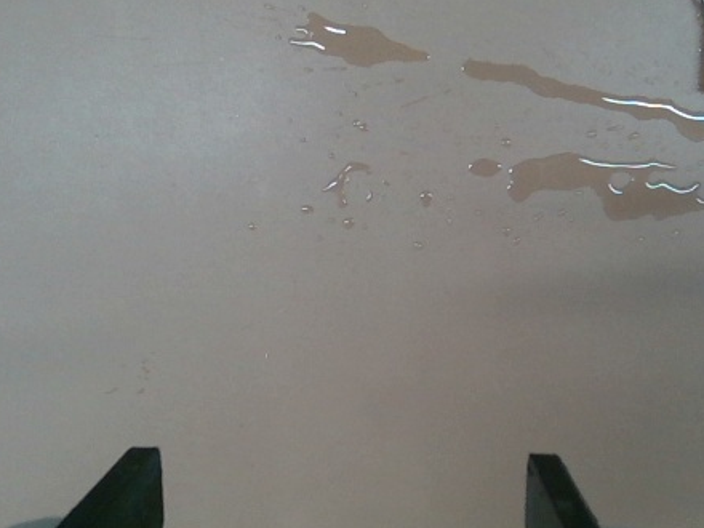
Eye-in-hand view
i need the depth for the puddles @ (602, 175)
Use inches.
The puddles @ (602, 175) sits about 23.0 inches away.
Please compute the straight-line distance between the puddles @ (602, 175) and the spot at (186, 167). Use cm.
Estimated: 40.4 centimetres.
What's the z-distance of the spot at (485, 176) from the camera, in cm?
It's 59.4 centimetres away.
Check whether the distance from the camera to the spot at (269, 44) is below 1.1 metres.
Yes
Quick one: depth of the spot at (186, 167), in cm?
It's about 61.4 centimetres away.
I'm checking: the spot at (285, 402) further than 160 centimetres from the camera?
No
